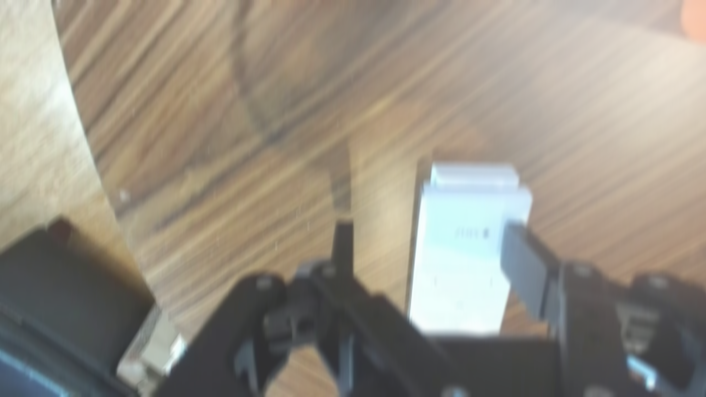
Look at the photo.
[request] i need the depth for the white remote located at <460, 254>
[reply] approximately 17.3 centimeters
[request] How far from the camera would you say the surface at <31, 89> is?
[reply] approximately 112.0 centimeters
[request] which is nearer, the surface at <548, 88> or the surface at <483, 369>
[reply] the surface at <483, 369>
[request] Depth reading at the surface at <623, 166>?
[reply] approximately 17.0 centimeters
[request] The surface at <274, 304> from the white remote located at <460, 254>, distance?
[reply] approximately 9.4 centimeters
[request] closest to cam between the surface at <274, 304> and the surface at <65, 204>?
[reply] the surface at <274, 304>
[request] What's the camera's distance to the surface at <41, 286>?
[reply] approximately 111.9 centimeters
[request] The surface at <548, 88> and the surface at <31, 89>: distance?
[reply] approximately 139.3 centimeters
